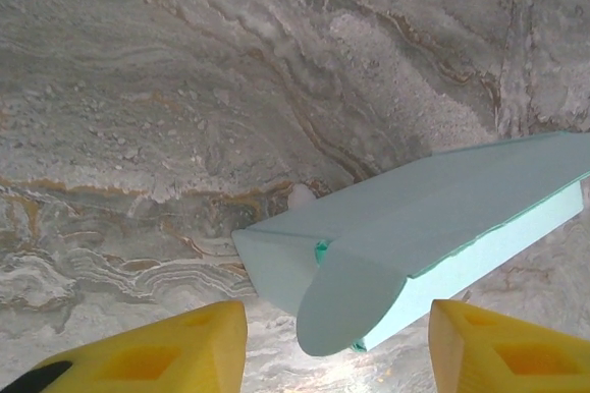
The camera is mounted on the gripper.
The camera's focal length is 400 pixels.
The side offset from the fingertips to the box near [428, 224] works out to 2.9 centimeters right.
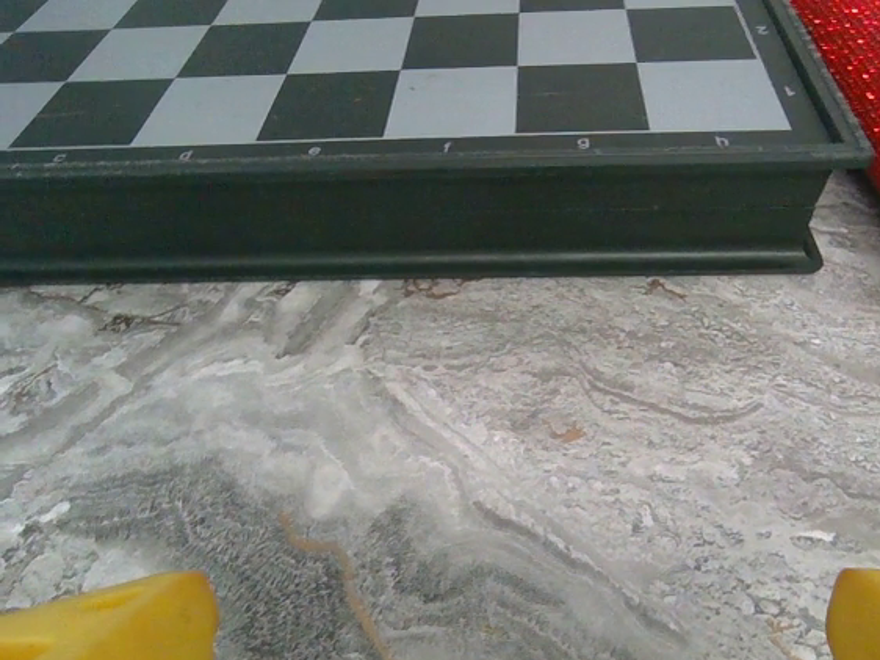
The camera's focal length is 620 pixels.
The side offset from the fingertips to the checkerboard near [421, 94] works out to 3.1 centimeters left.
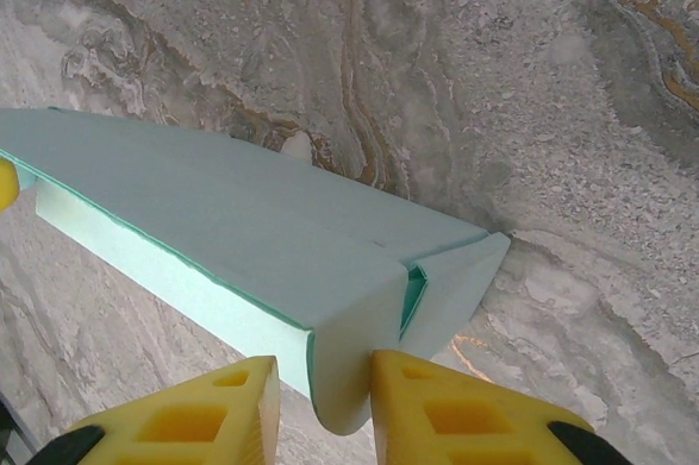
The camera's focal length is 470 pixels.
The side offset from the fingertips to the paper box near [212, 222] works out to 2.6 centimeters left.
